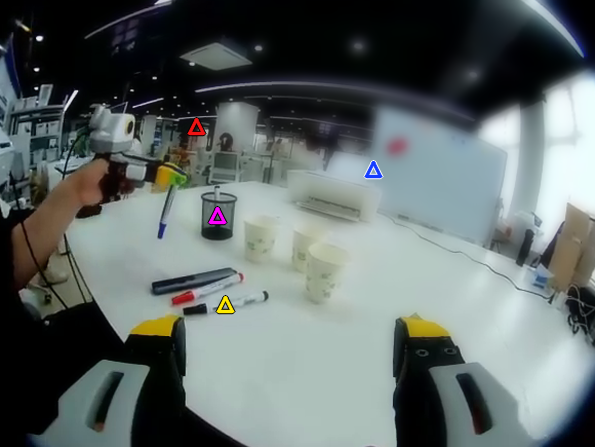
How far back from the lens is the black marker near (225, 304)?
280 millimeters

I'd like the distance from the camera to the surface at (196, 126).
4714 millimeters

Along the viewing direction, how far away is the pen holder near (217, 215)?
469 millimeters

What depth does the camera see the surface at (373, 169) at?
1146 millimeters

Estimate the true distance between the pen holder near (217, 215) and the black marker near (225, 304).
245 millimeters

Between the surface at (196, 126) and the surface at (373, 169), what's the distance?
5168 millimeters

